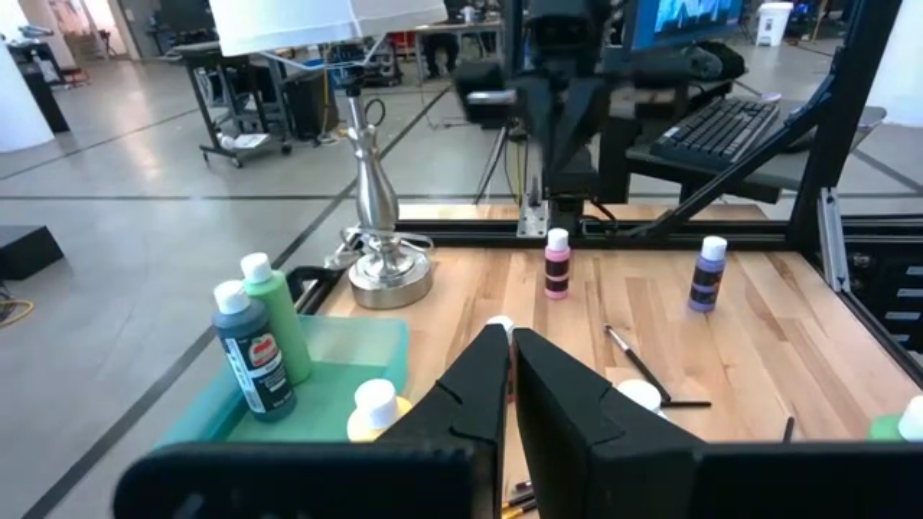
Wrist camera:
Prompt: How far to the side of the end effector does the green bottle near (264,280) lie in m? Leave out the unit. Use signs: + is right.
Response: -0.19

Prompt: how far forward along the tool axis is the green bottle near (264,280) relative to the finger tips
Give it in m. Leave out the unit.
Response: 0.28

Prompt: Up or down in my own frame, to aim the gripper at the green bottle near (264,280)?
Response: down

